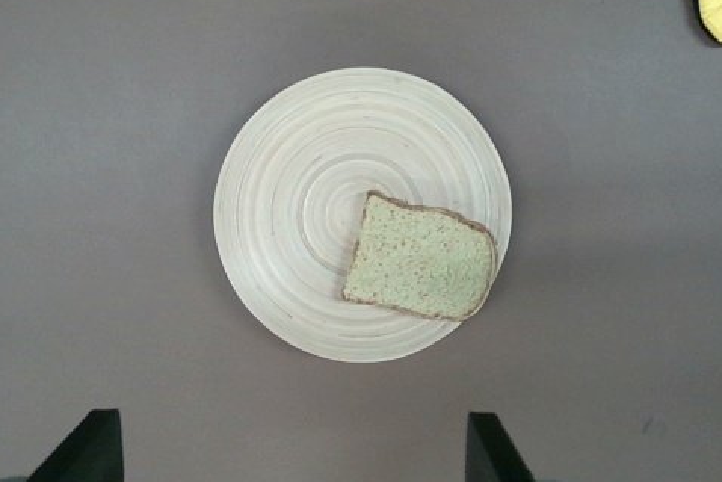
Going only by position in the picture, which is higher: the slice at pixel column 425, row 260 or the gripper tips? the slice at pixel column 425, row 260
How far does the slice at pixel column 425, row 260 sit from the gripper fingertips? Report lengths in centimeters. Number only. 44.8
